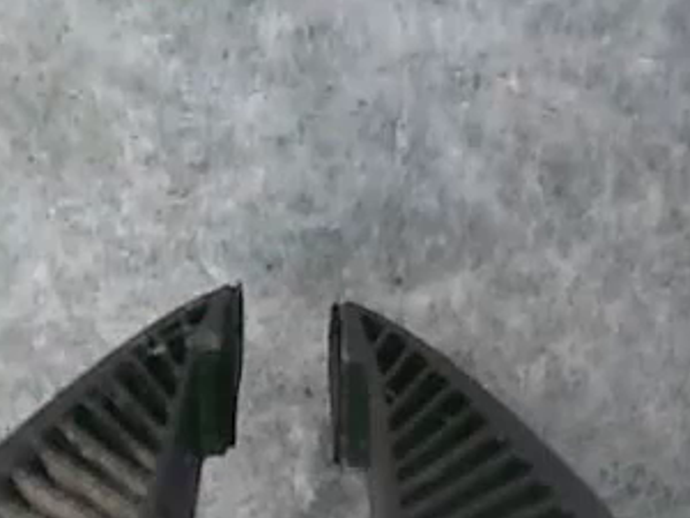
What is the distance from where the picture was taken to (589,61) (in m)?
0.16

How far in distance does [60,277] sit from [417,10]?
68 mm

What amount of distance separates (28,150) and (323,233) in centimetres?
4.7

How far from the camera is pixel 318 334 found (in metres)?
0.16

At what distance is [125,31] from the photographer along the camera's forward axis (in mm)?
158

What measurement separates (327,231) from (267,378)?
24mm

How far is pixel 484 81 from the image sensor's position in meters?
0.16

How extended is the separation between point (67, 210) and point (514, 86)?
0.232ft

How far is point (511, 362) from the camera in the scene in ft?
0.52

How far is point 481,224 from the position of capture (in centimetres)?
15.8

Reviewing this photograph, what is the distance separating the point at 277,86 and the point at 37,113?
37 millimetres

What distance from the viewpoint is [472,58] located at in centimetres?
15.7

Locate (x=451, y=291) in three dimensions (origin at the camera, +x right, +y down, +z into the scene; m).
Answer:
(0.016, 0.005, 0.158)

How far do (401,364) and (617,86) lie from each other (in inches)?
2.58

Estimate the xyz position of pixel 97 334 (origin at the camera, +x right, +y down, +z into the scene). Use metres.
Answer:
(-0.037, 0.011, 0.156)

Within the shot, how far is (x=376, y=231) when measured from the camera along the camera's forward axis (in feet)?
0.52

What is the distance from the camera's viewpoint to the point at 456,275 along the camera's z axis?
158 mm

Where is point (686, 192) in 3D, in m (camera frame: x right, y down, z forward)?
(0.051, -0.010, 0.157)
